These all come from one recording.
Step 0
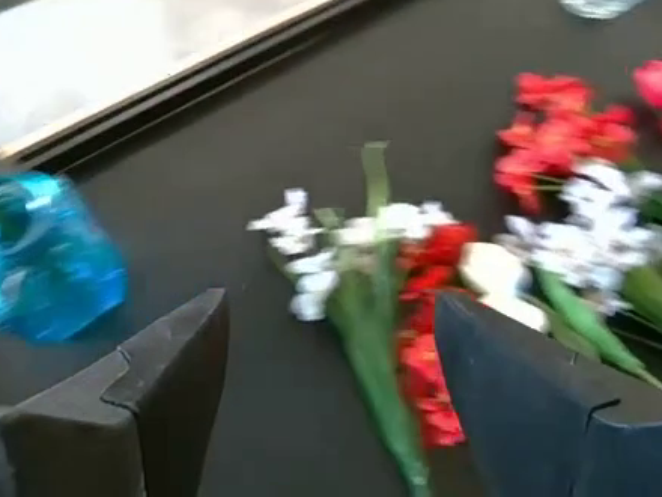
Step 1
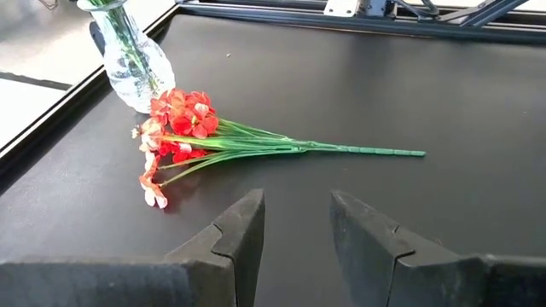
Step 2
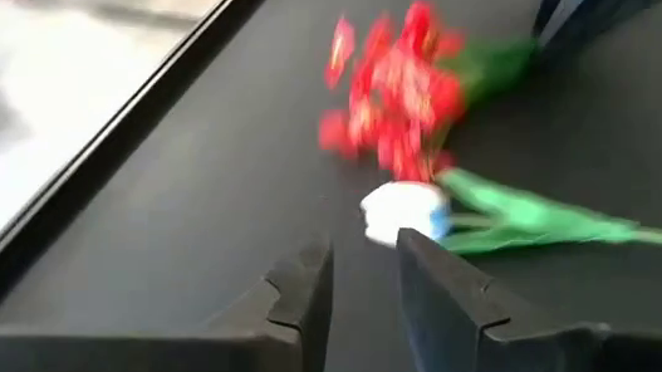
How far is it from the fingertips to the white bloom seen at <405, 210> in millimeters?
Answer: 132 mm
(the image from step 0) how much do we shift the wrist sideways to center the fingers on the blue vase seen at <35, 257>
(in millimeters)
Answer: 147 mm to the left
